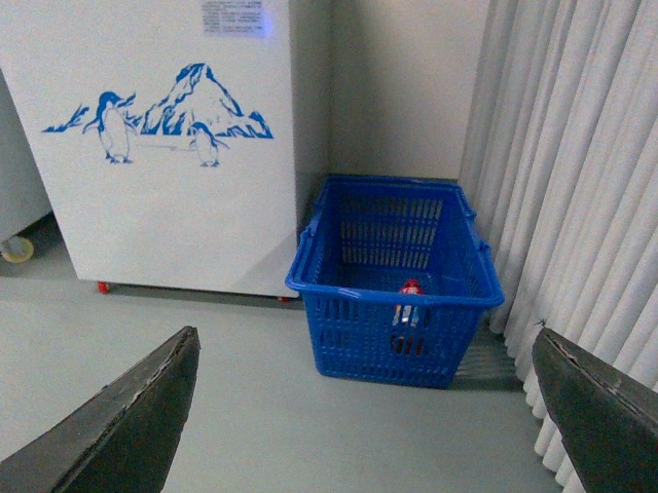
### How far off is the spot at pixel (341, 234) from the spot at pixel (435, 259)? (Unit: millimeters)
241

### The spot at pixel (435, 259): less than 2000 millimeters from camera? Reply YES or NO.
YES

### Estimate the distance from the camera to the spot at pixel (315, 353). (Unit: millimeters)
769

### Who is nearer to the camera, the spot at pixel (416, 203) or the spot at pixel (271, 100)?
spot at pixel (271, 100)

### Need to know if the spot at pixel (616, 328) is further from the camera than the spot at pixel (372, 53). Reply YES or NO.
NO

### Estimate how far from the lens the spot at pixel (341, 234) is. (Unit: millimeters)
1042

